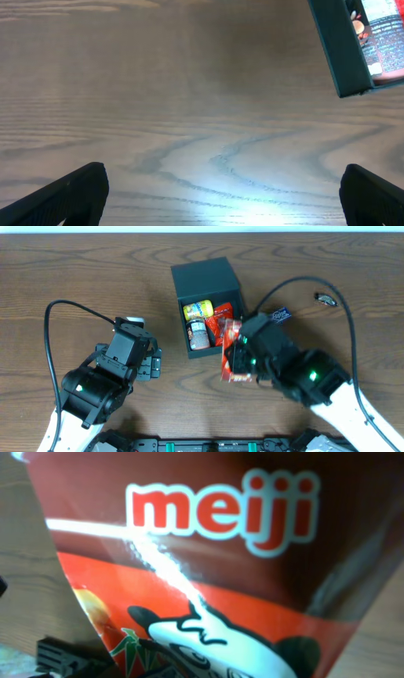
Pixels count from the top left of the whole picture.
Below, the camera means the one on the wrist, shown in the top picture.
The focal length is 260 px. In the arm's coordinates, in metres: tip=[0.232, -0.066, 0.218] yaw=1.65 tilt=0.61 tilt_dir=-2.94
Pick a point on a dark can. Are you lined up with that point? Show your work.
Dark can: pixel (384, 33)
Spot straight below the gripper: (234, 141)
Offset right in the image: about 0.149 m
Offset up in the image: about 0.112 m
Image right, in the arm's axes = (cos(yaw), sin(yaw)) = (cos(1.65), sin(1.65)) = (-0.079, 0.997)
Image up, in the arm's axes = (-sin(yaw), cos(yaw)) = (-0.997, -0.079)
Move = offset right * image right + offset up * image up = 0.149 * (-0.079, 0.997) + 0.112 * (-0.997, -0.079) = (-0.123, 0.140) m
Target = tip + move = (0.232, -0.066) + (-0.123, 0.140) = (0.109, 0.074) m
Length of the move = sqrt((-0.123)^2 + 0.140^2) = 0.186 m
Lined up (within 0.02 m)? 0.186 >= 0.02, so no
